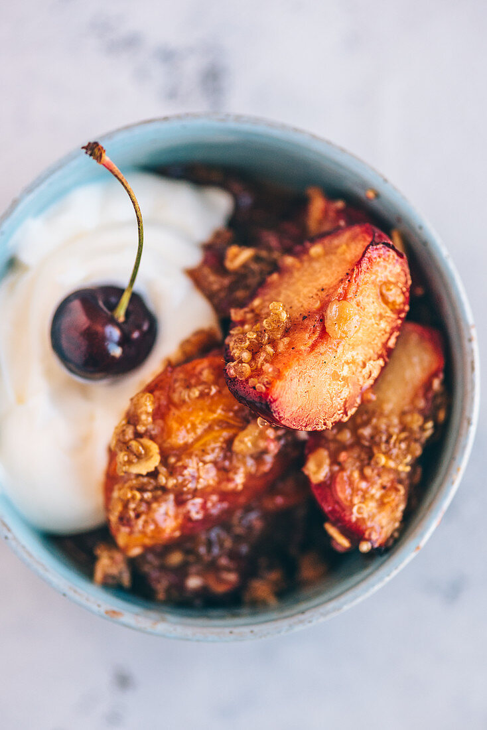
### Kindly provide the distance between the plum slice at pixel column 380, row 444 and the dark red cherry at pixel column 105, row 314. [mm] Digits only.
68

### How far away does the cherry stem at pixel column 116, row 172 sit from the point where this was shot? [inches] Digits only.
8.6

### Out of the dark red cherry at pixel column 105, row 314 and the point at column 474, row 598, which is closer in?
dark red cherry at pixel column 105, row 314

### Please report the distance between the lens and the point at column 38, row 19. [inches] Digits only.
11.1

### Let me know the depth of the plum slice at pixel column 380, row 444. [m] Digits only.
0.225

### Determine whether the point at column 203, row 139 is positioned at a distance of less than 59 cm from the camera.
Yes.

